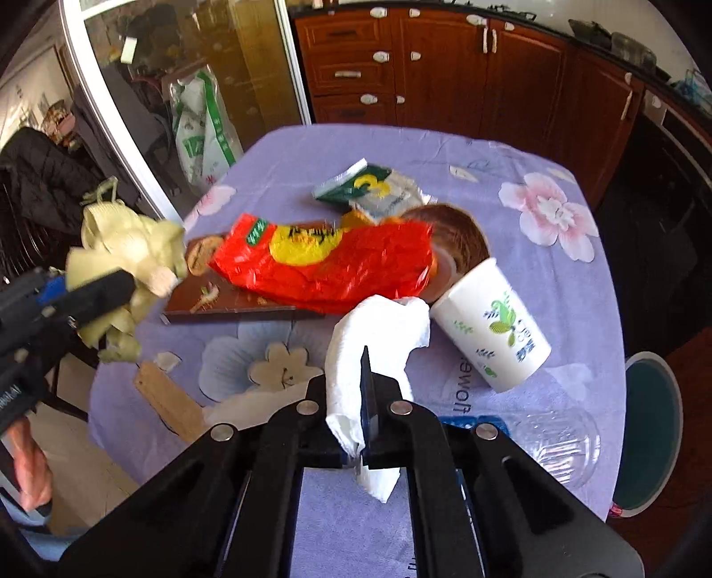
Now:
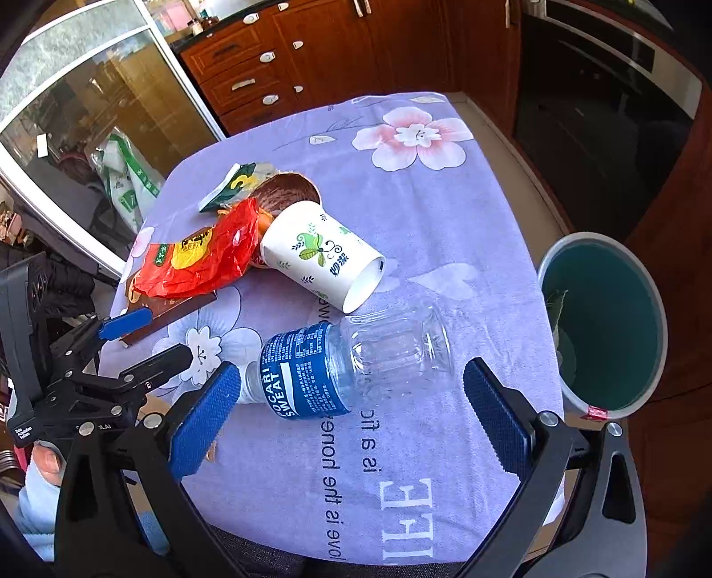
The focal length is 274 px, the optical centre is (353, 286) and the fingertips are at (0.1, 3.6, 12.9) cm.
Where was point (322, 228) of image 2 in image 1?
[513, 301]
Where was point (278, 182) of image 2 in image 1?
[438, 213]
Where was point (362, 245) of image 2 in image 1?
[540, 333]
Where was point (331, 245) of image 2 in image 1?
[522, 326]
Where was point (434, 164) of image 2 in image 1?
[570, 252]
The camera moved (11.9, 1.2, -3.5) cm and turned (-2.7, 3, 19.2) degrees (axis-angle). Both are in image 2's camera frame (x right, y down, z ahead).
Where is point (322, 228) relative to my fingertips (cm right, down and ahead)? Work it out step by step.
In image 1: (513, 301)
Lens distortion: too large to triangulate
Estimated depth ~ 20.0 cm
Right of the camera = (x - centre x) * depth / focal length = (322 - 353) * 20.0 / 274 = -2.3 cm
Down from the camera = (y - centre y) * depth / focal length = (228 - 286) * 20.0 / 274 = -4.2 cm
From the fingertips = (right, down, depth) - fingertips = (-2.3, -4.2, 20.0) - (0.1, 3.6, 12.9) = (-2.4, -7.8, 7.1) cm
If I closed now, would that point be between the fingertips? no
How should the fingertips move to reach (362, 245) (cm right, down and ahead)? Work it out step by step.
In image 1: (540, 333)
Lens distortion: too large to triangulate
Estimated depth ~ 19.9 cm
Right of the camera = (x - centre x) * depth / focal length = (362 - 353) * 19.9 / 274 = 0.7 cm
Down from the camera = (y - centre y) * depth / focal length = (245 - 286) * 19.9 / 274 = -3.0 cm
From the fingertips = (right, down, depth) - fingertips = (0.7, -3.0, 19.9) - (0.1, 3.6, 12.9) = (0.6, -6.6, 7.0) cm
If I closed now, would that point be between the fingertips? no
